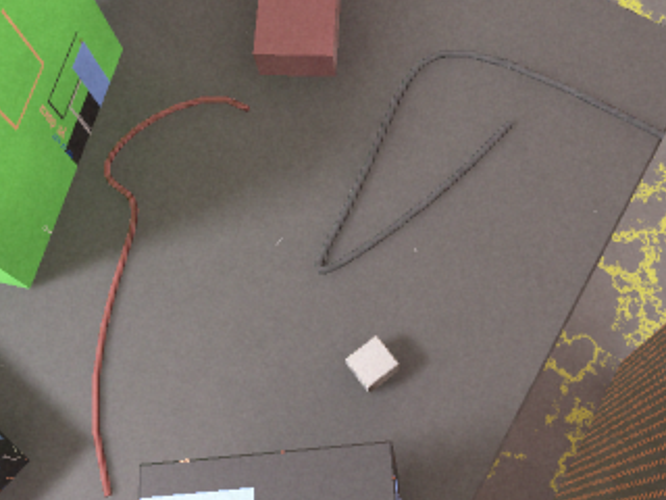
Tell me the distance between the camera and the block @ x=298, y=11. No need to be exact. Relative to the camera, the block @ x=298, y=11 sits at a depth of 534 mm.
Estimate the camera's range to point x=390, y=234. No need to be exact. In this image, the depth of point x=390, y=234 is roughly 508 mm.
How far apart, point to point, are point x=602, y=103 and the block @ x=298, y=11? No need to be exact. The direct distance between point x=602, y=103 and the block @ x=298, y=11 works out to 193 mm.
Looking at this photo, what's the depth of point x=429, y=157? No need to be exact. The range from the camera to point x=429, y=157 is 524 mm.
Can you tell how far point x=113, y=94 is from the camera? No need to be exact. In this image, the depth of point x=113, y=94 is roughly 554 mm.
